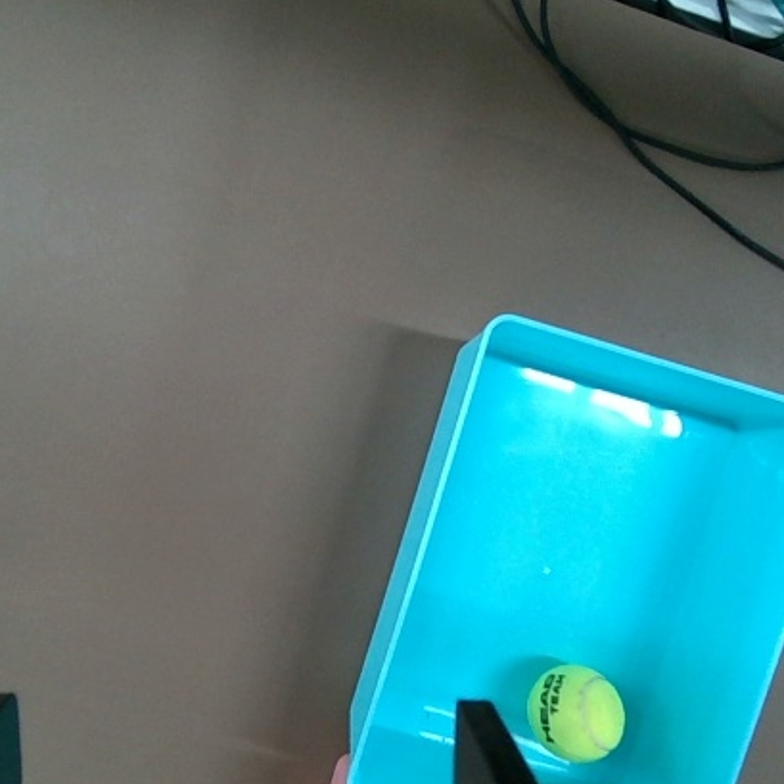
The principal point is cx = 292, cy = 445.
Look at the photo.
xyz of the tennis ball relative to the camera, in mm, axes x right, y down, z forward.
191, 178, 497

